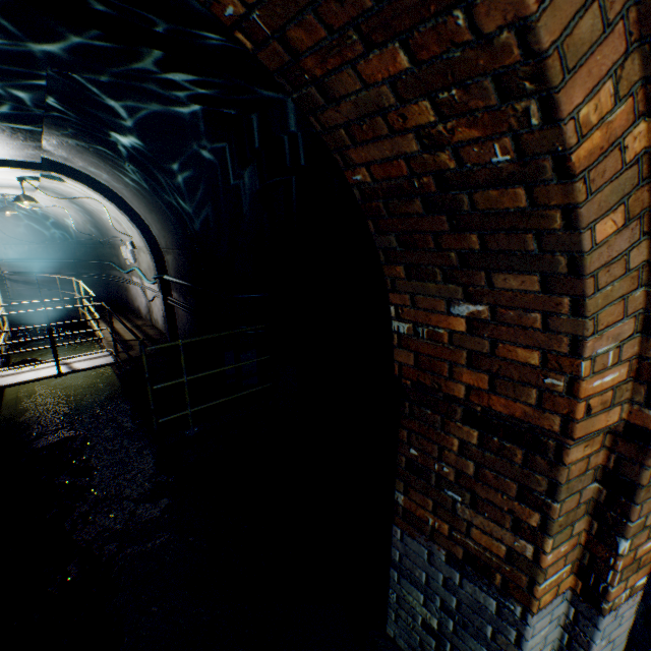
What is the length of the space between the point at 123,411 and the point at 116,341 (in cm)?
150

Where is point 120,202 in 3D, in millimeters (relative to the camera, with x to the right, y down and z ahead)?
(-4125, -2467, 6551)

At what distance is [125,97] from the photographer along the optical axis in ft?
10.3

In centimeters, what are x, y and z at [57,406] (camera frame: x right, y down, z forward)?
(-574, 173, 696)

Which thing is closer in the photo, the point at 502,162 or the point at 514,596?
the point at 502,162

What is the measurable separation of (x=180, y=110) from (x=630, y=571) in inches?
195

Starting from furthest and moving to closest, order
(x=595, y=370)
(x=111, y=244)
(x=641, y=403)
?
1. (x=111, y=244)
2. (x=641, y=403)
3. (x=595, y=370)

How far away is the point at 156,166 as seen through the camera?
4.23 meters

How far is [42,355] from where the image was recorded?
10000mm

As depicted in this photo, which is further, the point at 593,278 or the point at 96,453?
the point at 96,453

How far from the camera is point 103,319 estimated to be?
1021cm

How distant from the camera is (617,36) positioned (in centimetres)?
80

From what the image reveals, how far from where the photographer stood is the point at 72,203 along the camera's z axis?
10.1 m

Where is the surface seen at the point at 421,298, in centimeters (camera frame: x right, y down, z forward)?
(47, -13, 159)

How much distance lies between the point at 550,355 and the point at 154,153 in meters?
4.49

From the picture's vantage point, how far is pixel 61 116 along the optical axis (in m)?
3.75

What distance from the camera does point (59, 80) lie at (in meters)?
2.93

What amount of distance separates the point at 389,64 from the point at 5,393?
9848 mm

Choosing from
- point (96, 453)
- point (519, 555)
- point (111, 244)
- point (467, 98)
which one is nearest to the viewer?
point (467, 98)

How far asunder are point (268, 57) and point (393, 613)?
3305 millimetres

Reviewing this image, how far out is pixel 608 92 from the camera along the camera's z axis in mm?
842

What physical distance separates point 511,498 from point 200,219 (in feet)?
16.5

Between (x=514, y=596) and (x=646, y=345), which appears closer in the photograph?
(x=646, y=345)
